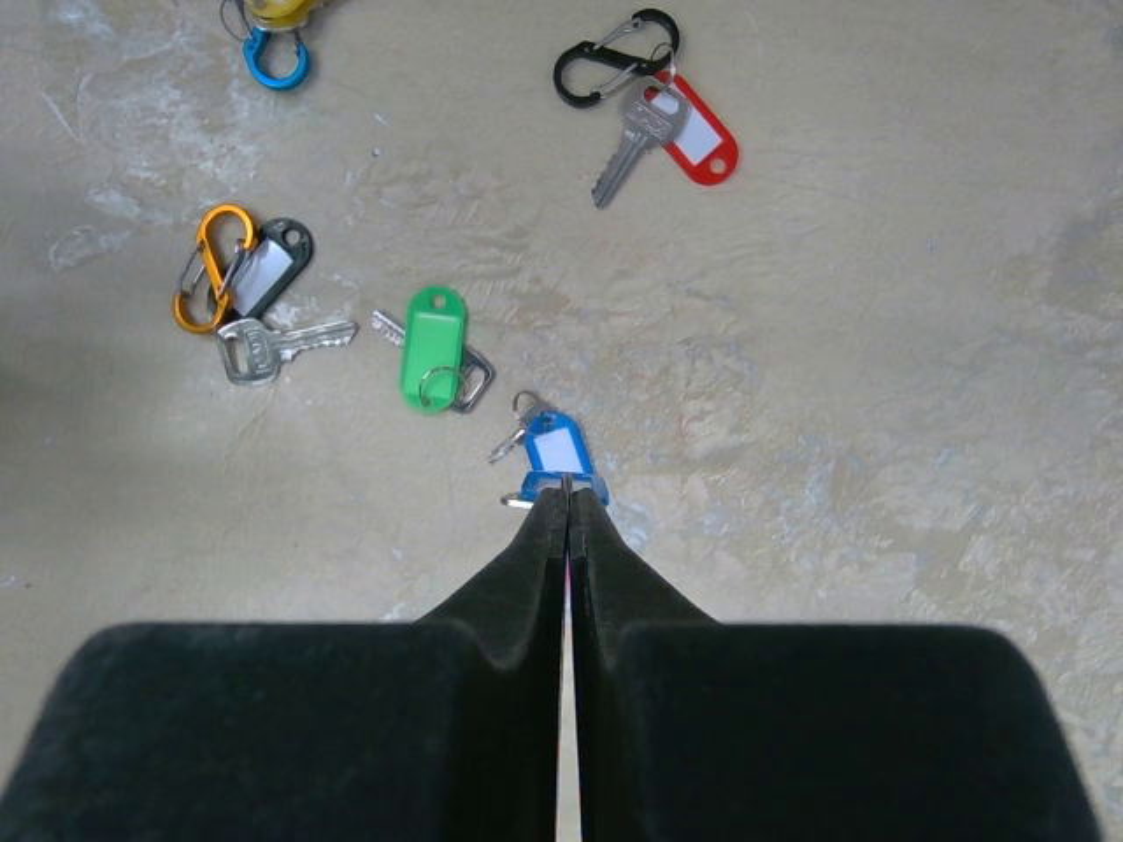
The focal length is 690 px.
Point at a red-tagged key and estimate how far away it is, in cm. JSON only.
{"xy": [708, 153], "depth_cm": 26.4}
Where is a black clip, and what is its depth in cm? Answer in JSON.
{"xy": [590, 51], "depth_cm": 25.9}
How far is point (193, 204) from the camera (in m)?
0.264
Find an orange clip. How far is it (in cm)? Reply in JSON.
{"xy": [220, 276], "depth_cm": 26.0}
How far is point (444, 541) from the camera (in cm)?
27.3
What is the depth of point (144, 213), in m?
0.264
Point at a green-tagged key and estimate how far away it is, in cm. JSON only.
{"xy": [439, 314], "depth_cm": 26.5}
